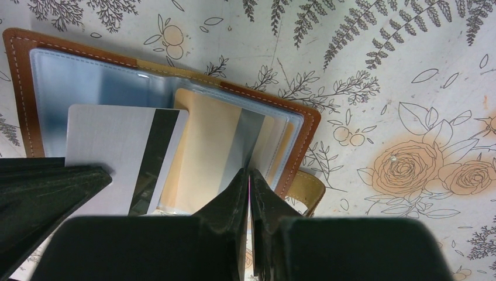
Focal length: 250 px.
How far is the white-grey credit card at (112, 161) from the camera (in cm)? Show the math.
Physical size ≈ 5.3 cm
Edges: (65, 159), (170, 165)
Apparent size = √((170 - 65)² + (165 - 159)²) = 105 px
Depth = focal length × physical size / apparent size = 250 × 5.3 / 105 = 12.6 cm
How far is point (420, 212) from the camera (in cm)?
16.9
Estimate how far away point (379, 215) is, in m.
0.173
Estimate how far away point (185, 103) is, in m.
0.135
